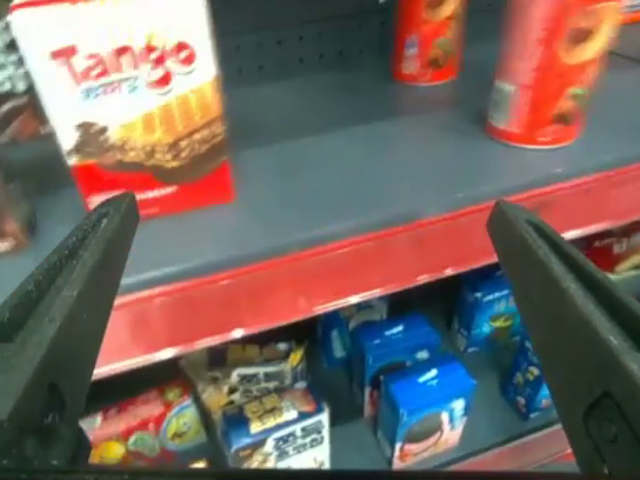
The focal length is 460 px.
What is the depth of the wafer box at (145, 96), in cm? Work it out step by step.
Real size ≈ 9.9 cm
Edges: (44, 111), (220, 85)
Apparent size = sqrt((220 - 44)^2 + (111 - 85)^2) = 178 px
Distance = focal length * real size / apparent size = 460 * 9.9 / 178 = 25.6 cm
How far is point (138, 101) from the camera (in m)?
0.26
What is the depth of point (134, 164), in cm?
28.0
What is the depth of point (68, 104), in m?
0.25
